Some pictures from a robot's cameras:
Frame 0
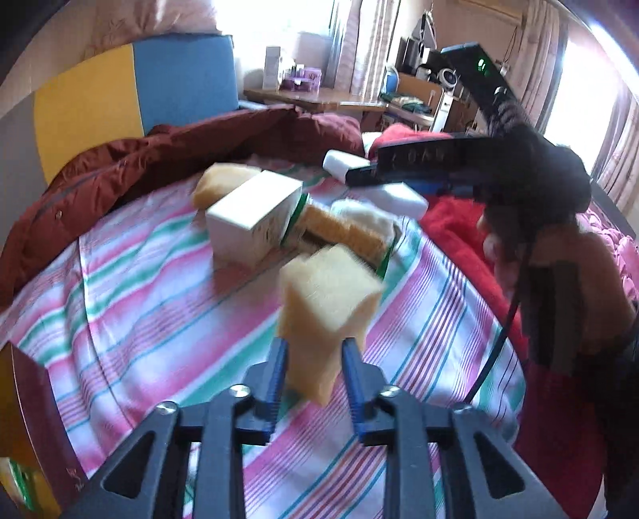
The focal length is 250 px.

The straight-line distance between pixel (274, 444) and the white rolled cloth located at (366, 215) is 8 inches.
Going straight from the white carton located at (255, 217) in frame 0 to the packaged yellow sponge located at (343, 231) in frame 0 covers 3 inches.
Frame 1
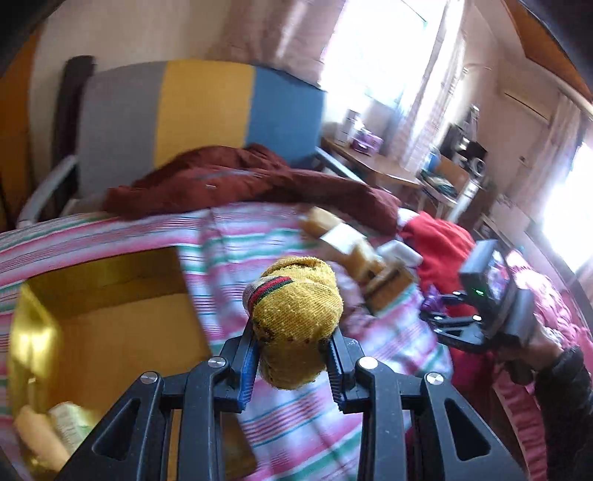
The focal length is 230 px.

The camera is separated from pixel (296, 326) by 4 inches.
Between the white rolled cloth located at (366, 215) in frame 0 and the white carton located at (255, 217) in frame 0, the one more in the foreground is the white carton.
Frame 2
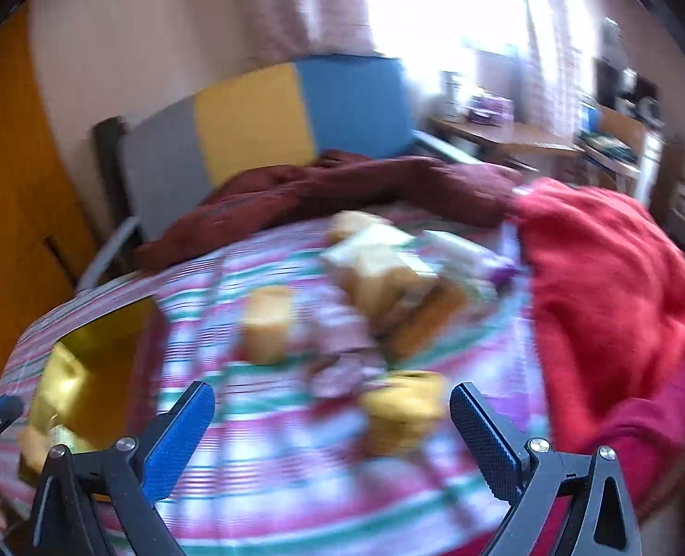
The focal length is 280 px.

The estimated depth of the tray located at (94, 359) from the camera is 12 inches.
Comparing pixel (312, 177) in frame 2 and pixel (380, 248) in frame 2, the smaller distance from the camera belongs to pixel (380, 248) in frame 2.
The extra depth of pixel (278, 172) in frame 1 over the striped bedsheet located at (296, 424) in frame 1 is 12 inches.
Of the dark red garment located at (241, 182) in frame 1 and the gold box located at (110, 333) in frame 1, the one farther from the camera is the dark red garment.
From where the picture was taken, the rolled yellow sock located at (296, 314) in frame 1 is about 4 inches away.
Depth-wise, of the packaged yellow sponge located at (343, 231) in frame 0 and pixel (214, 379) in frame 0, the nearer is pixel (214, 379) in frame 0.
